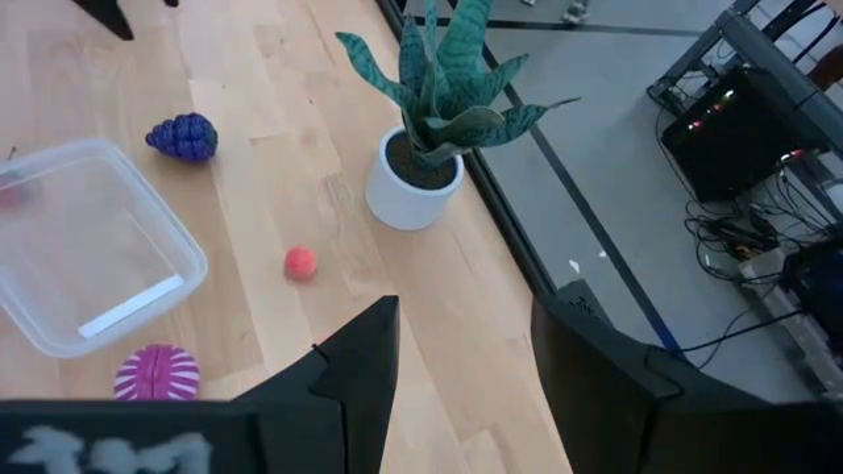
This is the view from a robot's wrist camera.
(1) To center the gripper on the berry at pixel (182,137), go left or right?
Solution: left
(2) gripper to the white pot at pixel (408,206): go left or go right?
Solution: left
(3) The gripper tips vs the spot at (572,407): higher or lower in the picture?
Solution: higher
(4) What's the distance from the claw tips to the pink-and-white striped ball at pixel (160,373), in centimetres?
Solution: approx. 29.7 cm
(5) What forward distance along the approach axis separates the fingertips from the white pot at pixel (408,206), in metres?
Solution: approx. 0.335 m
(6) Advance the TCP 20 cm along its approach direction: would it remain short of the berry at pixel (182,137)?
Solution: yep
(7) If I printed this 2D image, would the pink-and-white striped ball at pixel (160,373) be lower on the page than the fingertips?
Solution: yep
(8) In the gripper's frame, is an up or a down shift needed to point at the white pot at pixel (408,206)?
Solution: down
